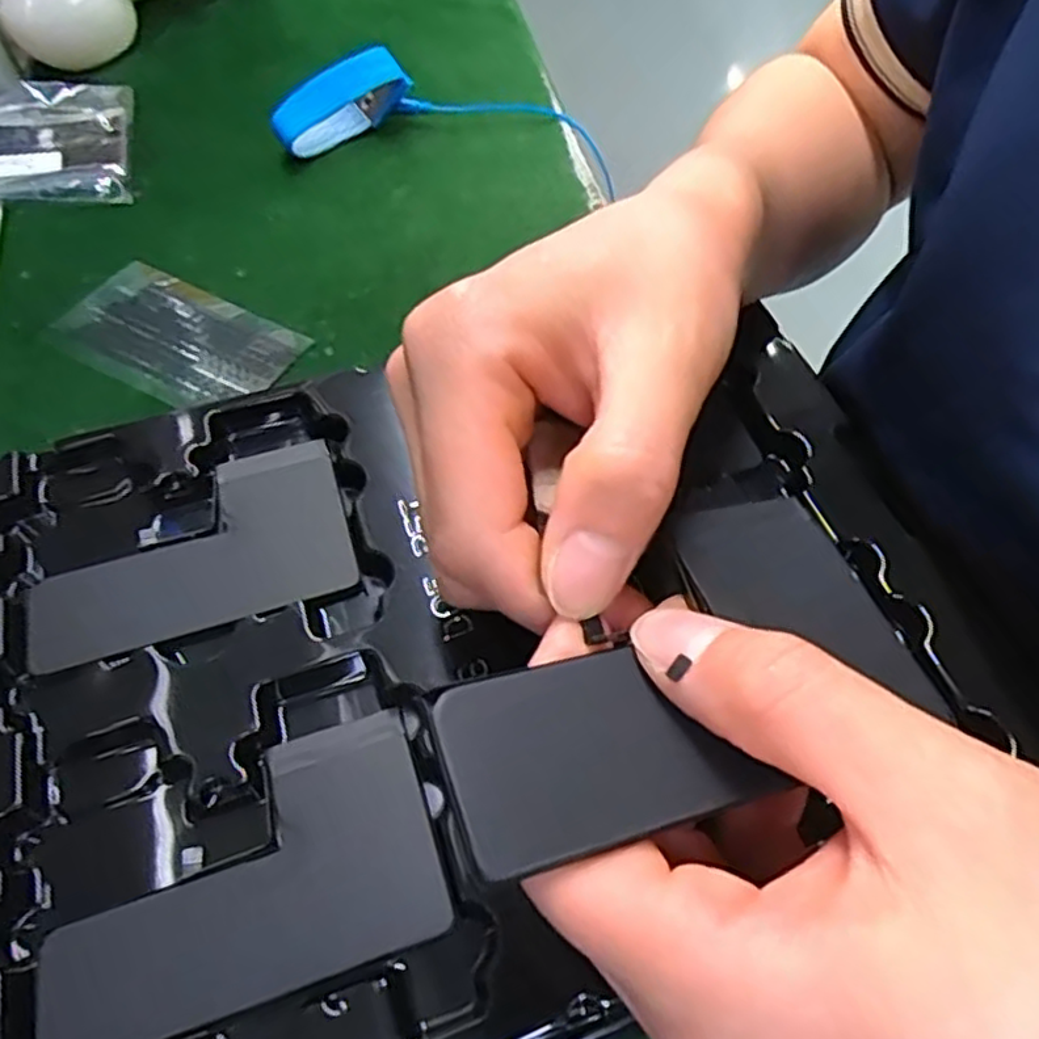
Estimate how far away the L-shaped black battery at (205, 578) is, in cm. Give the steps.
Endpoints: (27, 599), (344, 509)
Actual size: about 10.2 cm
Size in the image = sqrt((344 - 27)^2 + (599 - 509)^2) = 330 px
Focal length: about 810 px
Distance from the camera = focal length * actual size / size in the image = 810 * 10.2 / 330 = 25.0 cm
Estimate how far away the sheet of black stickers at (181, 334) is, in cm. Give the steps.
Endpoints: (84, 296), (275, 383)
Actual size: about 9.3 cm
Size in the image = sqrt((275 - 84)^2 + (383 - 296)^2) = 210 px
Distance from the camera = focal length * actual size / size in the image = 810 * 9.3 / 210 = 35.9 cm
